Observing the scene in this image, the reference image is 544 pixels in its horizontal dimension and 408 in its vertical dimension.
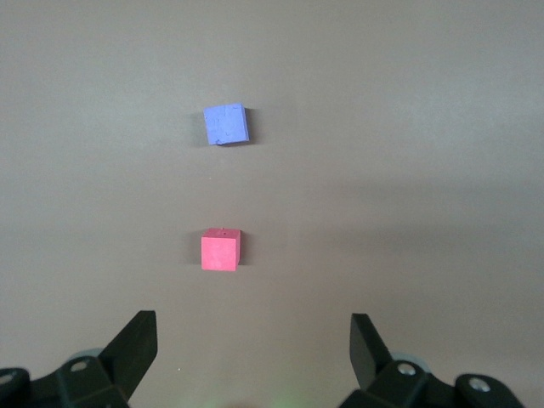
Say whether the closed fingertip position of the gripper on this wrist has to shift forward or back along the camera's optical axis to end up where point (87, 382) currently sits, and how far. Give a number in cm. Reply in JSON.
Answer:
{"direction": "back", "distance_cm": 6.8}

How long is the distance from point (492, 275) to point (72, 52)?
0.866 meters

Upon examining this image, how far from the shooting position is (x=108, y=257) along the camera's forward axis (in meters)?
0.630

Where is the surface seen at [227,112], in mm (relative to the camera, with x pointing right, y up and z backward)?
(-75, 151, -522)

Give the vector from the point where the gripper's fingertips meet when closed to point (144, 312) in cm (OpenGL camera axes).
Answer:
(-5.1, 1.3, 1.0)

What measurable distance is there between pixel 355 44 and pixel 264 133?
0.704ft

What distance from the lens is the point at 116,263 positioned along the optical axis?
2.075 feet

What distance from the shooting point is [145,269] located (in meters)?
0.633

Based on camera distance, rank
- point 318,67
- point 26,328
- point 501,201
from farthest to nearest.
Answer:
point 26,328 → point 501,201 → point 318,67

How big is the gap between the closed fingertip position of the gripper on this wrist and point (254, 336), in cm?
53.0

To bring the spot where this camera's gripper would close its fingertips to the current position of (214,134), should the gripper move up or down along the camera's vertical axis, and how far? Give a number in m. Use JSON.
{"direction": "up", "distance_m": 0.180}

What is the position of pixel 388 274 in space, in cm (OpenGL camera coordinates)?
(21.8, -12.9, -62.9)

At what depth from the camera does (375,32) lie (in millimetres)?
551

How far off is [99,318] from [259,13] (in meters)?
0.646

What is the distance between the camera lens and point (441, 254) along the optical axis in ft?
2.035

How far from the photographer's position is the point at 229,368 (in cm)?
67.0

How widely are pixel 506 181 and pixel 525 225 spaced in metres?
0.095

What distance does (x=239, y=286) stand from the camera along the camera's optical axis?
0.638 m

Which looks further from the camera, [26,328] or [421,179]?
[26,328]

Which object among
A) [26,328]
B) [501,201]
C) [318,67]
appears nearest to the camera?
[318,67]

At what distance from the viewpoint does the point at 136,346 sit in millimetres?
129

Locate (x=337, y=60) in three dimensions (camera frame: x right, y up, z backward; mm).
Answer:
(106, 251, -560)

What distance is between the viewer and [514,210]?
0.604 m

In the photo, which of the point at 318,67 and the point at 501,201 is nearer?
the point at 318,67

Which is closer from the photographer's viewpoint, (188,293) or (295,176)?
(295,176)

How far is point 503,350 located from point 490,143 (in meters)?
0.414

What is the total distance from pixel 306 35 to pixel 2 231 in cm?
66.6
